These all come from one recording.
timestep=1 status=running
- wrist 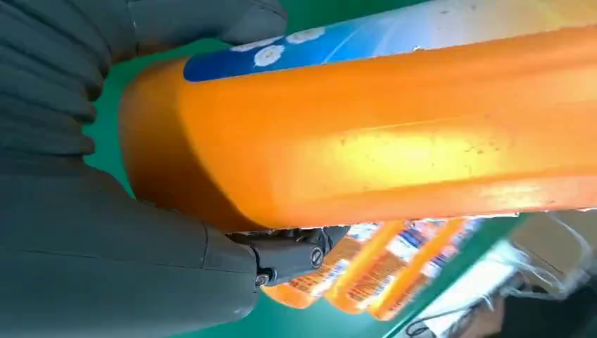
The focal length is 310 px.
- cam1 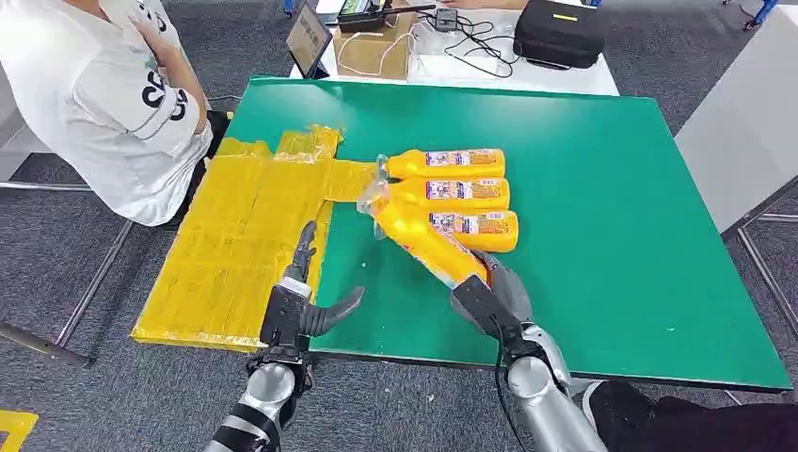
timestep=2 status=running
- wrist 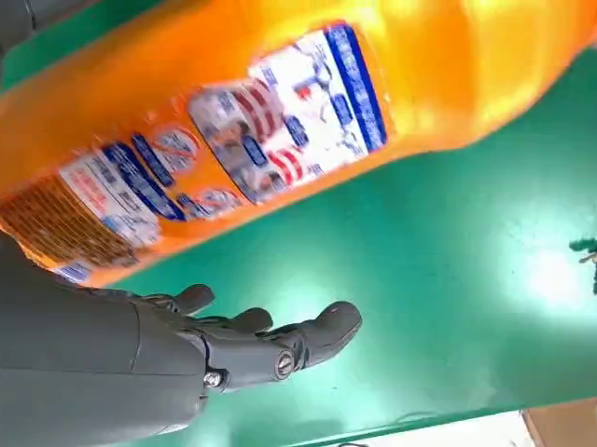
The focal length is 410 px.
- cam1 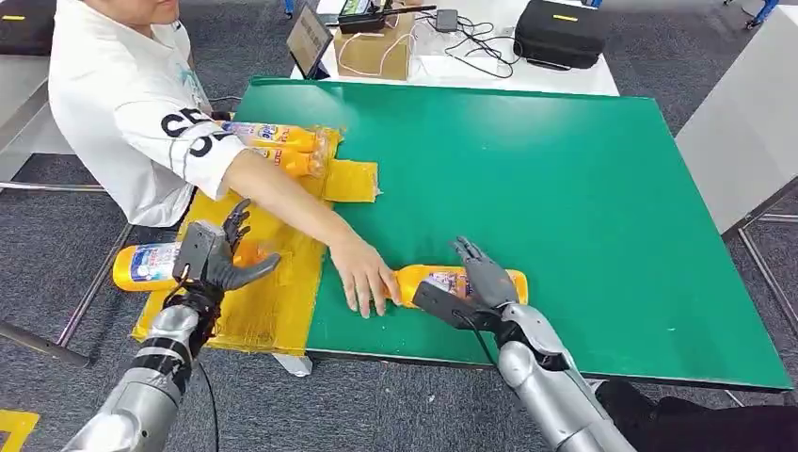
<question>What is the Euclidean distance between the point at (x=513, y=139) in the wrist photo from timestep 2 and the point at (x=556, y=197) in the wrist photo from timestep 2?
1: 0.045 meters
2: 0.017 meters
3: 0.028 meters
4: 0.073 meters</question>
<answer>4</answer>
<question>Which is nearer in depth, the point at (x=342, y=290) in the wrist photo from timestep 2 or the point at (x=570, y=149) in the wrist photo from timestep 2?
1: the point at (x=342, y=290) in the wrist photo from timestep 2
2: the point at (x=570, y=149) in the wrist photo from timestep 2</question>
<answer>2</answer>
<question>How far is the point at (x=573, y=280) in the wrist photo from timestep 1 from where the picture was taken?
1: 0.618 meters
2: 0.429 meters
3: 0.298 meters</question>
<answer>1</answer>
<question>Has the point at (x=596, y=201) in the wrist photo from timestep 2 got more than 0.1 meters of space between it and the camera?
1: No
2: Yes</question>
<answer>2</answer>
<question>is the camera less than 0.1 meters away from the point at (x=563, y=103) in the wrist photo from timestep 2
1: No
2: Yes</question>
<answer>1</answer>
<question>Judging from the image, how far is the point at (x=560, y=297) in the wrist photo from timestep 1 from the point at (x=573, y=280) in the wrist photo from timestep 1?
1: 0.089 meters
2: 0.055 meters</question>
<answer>2</answer>
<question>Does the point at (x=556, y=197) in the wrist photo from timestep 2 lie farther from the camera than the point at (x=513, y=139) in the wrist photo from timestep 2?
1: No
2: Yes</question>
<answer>2</answer>
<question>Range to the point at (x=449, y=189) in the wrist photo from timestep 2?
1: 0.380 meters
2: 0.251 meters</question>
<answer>2</answer>
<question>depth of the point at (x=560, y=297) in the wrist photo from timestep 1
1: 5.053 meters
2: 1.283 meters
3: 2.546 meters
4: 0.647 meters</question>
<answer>4</answer>
